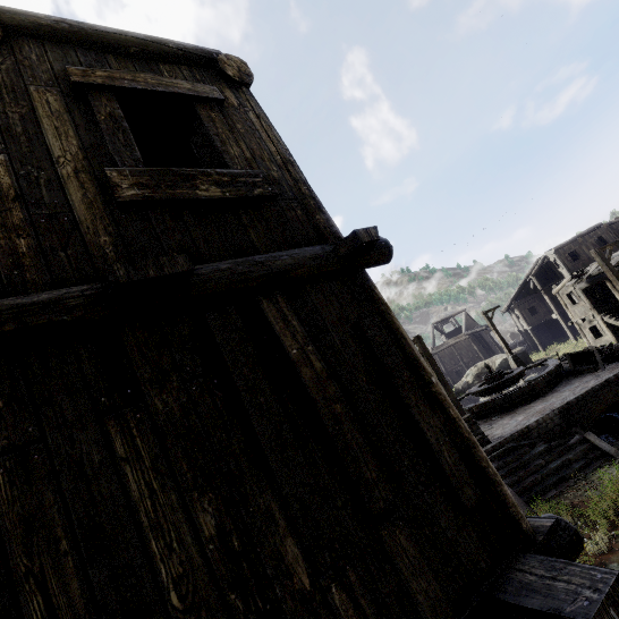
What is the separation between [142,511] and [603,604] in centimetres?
254

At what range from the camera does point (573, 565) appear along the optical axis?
2.40 m

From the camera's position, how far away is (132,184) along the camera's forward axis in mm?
2655

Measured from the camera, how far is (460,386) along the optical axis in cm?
3930

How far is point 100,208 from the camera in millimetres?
2548

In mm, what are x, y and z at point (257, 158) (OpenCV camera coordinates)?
(-504, -1487, 3516)

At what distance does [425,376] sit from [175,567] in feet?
7.29

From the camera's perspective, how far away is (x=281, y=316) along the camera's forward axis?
2.71 metres

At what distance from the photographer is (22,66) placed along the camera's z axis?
9.26 ft

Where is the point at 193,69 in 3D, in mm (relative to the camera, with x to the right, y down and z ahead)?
(-1234, -2553, 3785)

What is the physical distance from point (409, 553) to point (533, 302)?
4381cm

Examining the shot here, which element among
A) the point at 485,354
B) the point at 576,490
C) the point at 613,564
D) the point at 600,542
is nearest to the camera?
the point at 613,564

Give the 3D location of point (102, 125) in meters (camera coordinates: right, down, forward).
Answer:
(-1.65, -1.47, 2.84)

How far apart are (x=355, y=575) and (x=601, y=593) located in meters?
1.38

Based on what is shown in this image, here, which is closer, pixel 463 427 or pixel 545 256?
pixel 463 427

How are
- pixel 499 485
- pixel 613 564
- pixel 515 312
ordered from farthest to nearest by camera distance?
pixel 515 312
pixel 613 564
pixel 499 485

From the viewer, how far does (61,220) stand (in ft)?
7.81

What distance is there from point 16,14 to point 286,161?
2.52m

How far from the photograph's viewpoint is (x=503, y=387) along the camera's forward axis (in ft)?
61.7

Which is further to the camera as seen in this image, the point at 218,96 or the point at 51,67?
the point at 218,96

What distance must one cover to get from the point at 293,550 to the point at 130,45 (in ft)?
14.6

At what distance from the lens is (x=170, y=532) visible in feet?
6.07

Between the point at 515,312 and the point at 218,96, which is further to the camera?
the point at 515,312
